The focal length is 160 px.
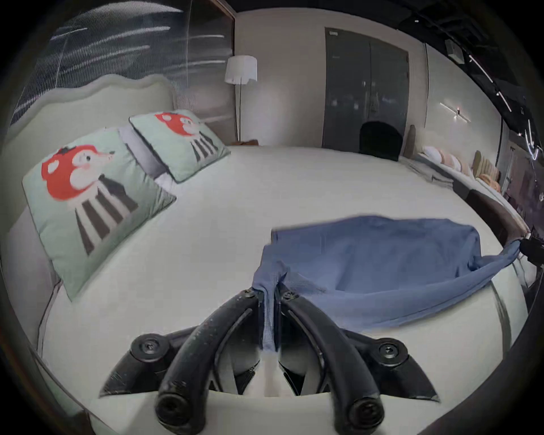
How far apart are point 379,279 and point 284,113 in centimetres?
251.9

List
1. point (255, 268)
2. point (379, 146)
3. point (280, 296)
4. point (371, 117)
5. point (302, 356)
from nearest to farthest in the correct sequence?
point (302, 356)
point (280, 296)
point (255, 268)
point (379, 146)
point (371, 117)

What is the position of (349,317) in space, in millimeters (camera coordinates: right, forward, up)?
(93, 156, -121)

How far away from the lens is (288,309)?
0.251 ft

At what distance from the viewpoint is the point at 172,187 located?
50.9cm

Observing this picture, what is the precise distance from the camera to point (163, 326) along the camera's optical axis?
152 millimetres

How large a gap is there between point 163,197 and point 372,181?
724 millimetres

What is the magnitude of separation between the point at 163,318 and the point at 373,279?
0.31m

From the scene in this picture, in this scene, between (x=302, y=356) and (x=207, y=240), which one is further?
(x=207, y=240)

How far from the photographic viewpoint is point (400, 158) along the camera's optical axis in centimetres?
86.2

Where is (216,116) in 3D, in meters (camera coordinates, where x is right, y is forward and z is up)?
(-0.692, 1.683, 1.252)

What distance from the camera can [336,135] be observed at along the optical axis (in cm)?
219.8

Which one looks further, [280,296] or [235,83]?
[235,83]

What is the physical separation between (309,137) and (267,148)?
1.70 metres

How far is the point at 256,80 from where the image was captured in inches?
55.36

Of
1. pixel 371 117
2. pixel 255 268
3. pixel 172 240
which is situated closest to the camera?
pixel 255 268

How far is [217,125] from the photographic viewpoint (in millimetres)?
1743

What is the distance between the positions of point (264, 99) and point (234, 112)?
1.632 feet

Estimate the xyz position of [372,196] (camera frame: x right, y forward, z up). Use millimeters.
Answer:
(307, 433, 62)

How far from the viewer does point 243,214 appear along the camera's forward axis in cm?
36.4

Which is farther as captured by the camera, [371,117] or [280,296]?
[371,117]

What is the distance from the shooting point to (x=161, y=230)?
0.32m

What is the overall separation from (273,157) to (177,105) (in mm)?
947
